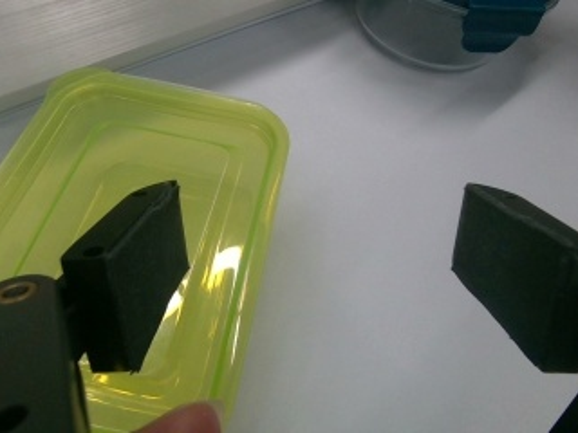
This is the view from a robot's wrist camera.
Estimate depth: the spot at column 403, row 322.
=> about 19.4 centimeters
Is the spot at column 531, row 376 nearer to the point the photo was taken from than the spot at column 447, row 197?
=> yes
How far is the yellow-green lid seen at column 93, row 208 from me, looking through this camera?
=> about 20.2 centimeters
